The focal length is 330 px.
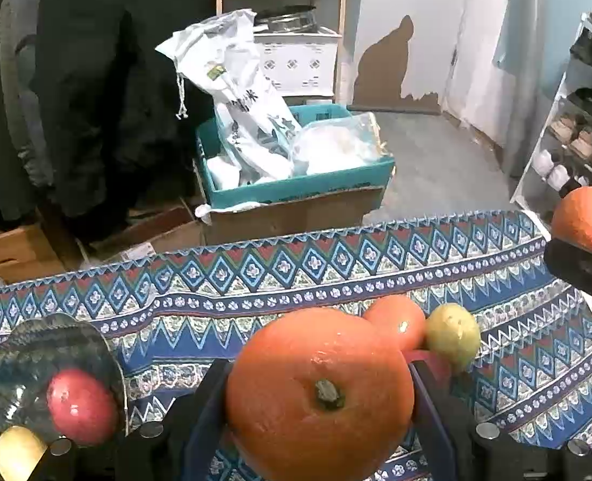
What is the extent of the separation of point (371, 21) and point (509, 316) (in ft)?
5.093

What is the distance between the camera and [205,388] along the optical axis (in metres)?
0.087

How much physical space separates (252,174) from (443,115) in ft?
5.429

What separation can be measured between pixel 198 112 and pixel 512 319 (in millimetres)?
666

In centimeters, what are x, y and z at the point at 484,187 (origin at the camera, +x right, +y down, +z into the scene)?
(80.9, -25.1, 126.3)

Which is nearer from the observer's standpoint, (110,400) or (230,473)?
(230,473)

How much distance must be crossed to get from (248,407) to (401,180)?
126.7cm

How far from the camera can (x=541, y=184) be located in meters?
1.034

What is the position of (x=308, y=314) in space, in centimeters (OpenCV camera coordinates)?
(0.4, 2.3, 10.1)

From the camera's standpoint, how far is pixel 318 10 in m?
0.835

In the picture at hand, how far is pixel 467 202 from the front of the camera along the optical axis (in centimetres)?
116.9

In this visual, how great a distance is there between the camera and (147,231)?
75.7 cm

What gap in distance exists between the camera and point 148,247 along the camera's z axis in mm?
711

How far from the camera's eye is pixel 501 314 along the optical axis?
36.2 centimetres

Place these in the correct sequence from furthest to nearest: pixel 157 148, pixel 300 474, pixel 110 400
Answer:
1. pixel 157 148
2. pixel 110 400
3. pixel 300 474

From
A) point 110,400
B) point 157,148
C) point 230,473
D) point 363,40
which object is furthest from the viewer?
point 363,40

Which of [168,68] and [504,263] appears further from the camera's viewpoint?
[168,68]

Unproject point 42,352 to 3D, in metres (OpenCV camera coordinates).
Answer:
(-0.297, 0.117, 0.285)

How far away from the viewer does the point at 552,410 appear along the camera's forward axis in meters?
0.257

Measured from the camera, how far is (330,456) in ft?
0.240

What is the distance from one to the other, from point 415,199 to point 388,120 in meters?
0.698

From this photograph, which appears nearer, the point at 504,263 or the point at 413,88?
the point at 504,263

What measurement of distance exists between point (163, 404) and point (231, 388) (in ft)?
0.698
